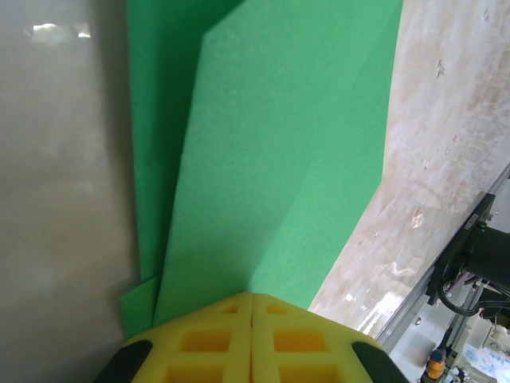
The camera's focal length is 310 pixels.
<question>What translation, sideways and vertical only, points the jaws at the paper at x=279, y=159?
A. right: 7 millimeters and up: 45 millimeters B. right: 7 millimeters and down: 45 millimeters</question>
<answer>A</answer>
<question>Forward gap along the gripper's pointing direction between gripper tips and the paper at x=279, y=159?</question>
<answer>5 millimeters</answer>
